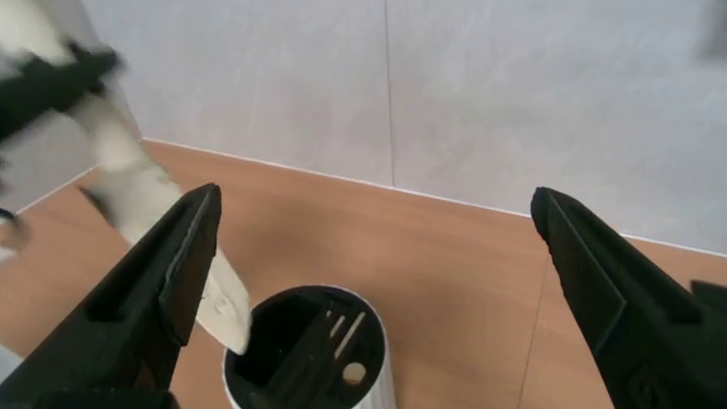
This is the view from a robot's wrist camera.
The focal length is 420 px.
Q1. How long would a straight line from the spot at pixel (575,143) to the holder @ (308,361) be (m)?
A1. Close to 0.514 meters.

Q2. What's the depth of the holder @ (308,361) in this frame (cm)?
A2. It's about 36.0 centimeters away.

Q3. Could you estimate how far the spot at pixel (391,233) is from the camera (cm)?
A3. Looks like 77.8 centimeters.

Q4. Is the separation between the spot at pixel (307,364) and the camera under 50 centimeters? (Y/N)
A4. Y

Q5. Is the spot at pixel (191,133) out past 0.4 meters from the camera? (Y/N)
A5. Y

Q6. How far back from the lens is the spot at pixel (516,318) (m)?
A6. Around 0.628 meters.

